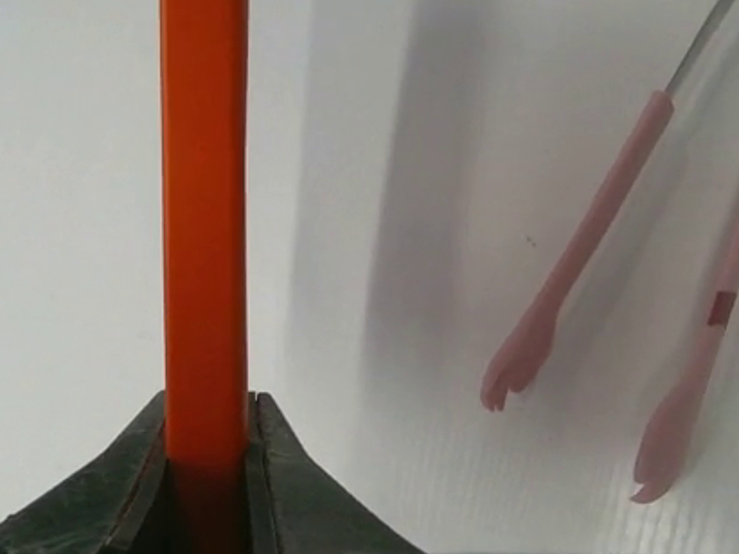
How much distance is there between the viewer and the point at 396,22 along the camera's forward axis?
37.3 cm

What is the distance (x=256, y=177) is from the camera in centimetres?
40.4

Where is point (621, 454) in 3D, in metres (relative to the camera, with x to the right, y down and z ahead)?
(0.091, 0.065, 0.300)

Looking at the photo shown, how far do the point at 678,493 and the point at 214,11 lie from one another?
0.254m

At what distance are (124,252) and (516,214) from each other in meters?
0.234

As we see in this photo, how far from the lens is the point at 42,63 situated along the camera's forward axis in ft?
1.686

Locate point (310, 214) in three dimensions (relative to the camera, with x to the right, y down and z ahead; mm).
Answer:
(-30, -30, 384)

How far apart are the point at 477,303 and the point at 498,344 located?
20 millimetres

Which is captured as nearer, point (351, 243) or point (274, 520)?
point (274, 520)

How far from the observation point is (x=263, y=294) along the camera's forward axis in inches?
15.42

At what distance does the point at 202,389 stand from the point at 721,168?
246 mm

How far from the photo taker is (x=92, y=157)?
475mm

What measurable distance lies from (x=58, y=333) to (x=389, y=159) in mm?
247

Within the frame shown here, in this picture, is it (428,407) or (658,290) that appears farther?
(428,407)

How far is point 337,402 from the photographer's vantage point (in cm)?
36.2

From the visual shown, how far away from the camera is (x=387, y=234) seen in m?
0.361

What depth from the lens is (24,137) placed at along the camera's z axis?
0.514 meters

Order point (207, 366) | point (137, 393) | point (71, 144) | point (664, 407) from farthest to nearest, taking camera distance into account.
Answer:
1. point (71, 144)
2. point (137, 393)
3. point (664, 407)
4. point (207, 366)

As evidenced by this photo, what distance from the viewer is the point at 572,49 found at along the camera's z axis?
33.0 centimetres

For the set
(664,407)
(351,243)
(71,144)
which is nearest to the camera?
(664,407)

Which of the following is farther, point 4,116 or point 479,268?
point 4,116

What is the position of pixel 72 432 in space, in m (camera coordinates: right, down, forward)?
(-0.182, 0.095, 0.453)

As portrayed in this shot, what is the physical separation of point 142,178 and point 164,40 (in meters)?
0.367
